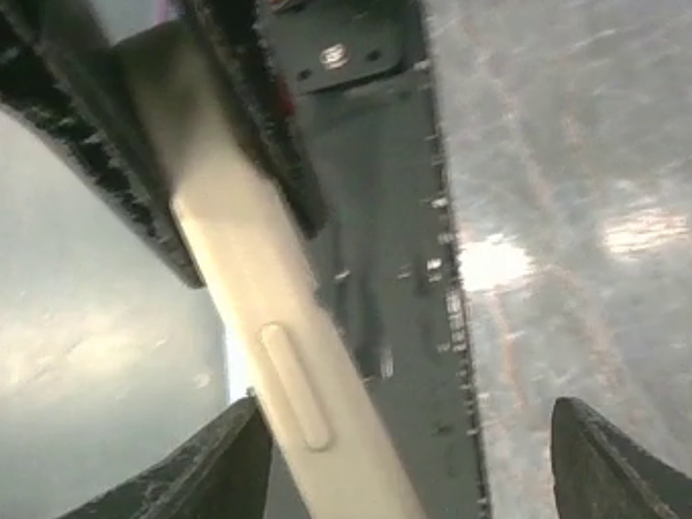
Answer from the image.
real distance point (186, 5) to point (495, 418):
31 cm.
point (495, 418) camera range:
37 cm.
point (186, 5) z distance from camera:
9 cm.
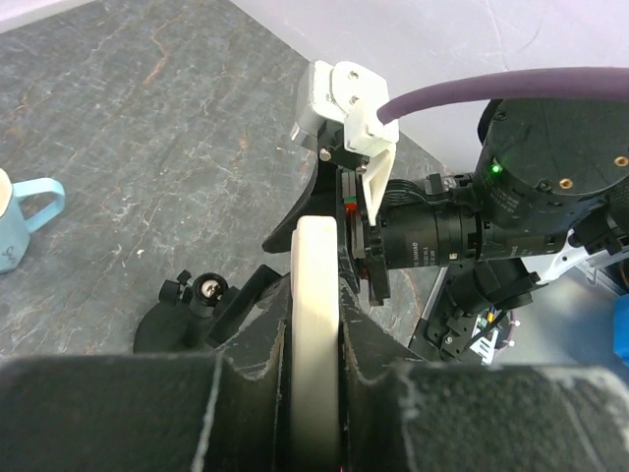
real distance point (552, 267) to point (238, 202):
41 cm.
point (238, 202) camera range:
54 cm.
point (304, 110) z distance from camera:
17 cm.
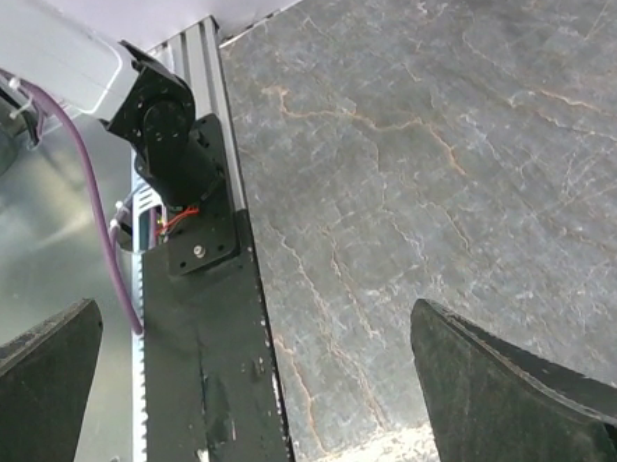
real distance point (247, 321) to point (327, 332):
7 cm.
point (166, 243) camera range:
52 cm.
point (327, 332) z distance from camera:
41 cm.
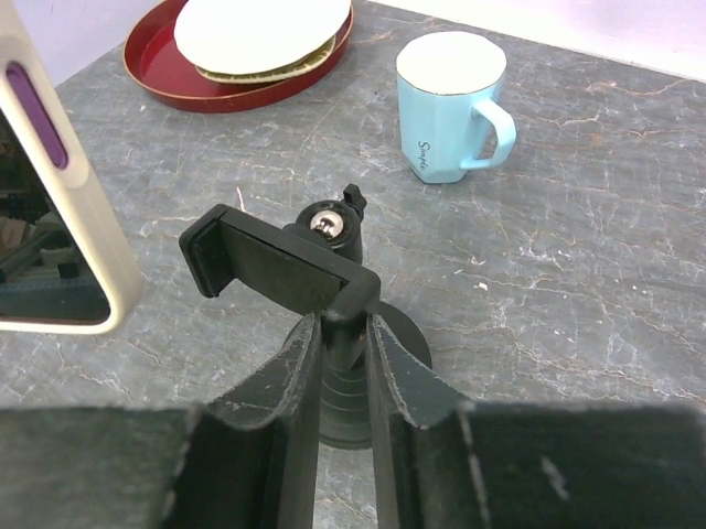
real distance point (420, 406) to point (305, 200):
36 cm.
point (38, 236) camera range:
9 cm.
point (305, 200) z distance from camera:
42 cm.
